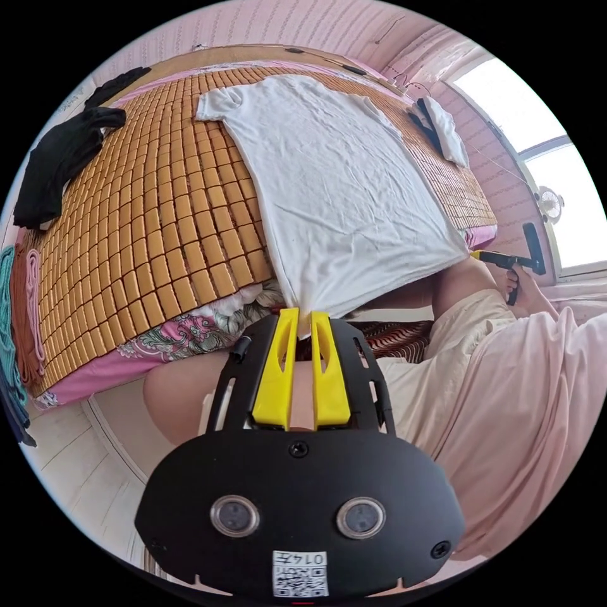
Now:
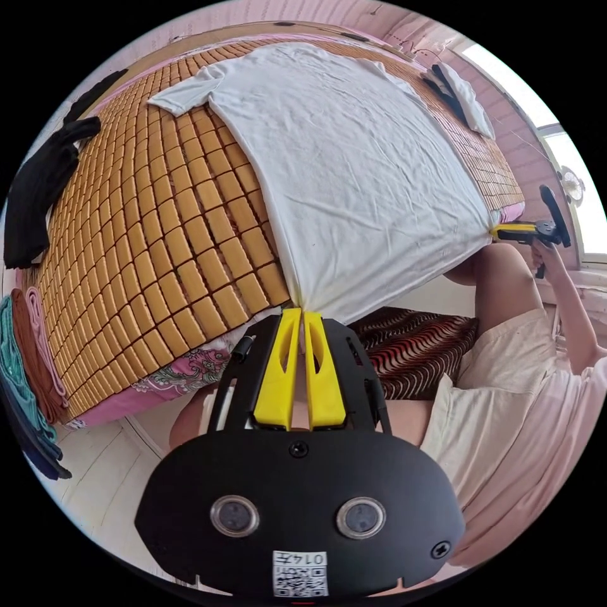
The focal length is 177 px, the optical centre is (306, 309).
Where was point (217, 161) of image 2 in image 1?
[225, 173]
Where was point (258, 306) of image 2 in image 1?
[245, 281]
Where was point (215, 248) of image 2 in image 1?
[217, 235]
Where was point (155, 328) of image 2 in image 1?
[155, 291]
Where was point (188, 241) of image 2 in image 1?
[196, 227]
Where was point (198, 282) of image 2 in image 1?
[200, 258]
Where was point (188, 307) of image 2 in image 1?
[187, 276]
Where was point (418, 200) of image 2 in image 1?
[381, 215]
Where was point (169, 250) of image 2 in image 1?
[179, 232]
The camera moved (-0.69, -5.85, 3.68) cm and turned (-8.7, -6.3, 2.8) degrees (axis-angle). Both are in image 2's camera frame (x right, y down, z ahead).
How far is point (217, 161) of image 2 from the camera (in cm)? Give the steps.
Same point in image 1: (225, 173)
Lens distortion: too large to triangulate
Estimated depth ≈ 14.5 cm
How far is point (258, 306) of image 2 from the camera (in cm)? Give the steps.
Same point in image 1: (245, 281)
Lens distortion: small
Corrected for the turn = (245, 281) rotated by (8.7, 6.3, -2.8) degrees = (262, 257)
Parallax in y = 257 - 306 = -49 px
Pixels from centre = 257 - 309 = -52 px
Depth = (focal length · move down - pixels from centre · move ahead) / parallax = (177 · (-5.85) - (-52) · 3.68) / (-49) = (-1035.45 - (-191.36)) / (-49) = -844.09 / (-49) = 17.2 cm
